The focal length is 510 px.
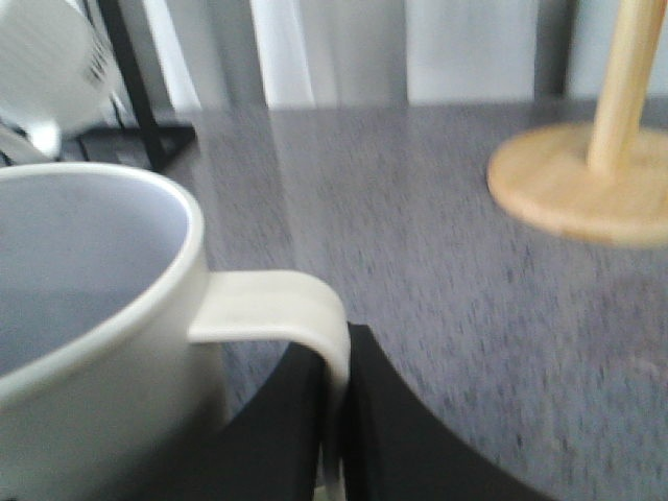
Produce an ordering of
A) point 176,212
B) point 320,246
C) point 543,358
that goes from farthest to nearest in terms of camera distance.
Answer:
1. point 320,246
2. point 543,358
3. point 176,212

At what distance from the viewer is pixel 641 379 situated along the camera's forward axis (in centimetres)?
19.4

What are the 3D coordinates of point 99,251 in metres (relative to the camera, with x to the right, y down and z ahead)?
(-0.054, 0.003, 0.121)

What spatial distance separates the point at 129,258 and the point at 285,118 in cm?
35.2

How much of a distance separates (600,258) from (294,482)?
23.8cm

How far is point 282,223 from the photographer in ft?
1.023

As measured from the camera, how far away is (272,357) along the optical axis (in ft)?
0.727

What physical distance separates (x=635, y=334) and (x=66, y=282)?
0.210 metres

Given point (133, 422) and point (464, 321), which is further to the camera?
point (464, 321)

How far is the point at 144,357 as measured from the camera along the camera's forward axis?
0.073 m

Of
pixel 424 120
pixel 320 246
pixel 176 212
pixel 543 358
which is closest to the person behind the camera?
pixel 176 212

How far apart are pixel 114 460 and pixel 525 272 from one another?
0.215 metres

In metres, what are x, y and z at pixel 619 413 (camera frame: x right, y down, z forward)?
(0.102, 0.062, 0.183)

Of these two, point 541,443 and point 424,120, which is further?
point 424,120

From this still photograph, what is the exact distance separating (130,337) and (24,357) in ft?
0.231

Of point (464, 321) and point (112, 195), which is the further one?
point (464, 321)

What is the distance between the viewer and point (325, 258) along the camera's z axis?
27.8 centimetres

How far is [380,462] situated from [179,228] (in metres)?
0.064

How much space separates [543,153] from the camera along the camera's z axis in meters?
0.326

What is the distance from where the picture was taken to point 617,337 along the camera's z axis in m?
0.212

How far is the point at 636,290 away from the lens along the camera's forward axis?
23.3cm

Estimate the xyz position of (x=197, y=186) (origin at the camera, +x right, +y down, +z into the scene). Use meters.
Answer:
(-0.094, -0.037, 0.363)

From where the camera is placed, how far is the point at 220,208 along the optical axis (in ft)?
1.098
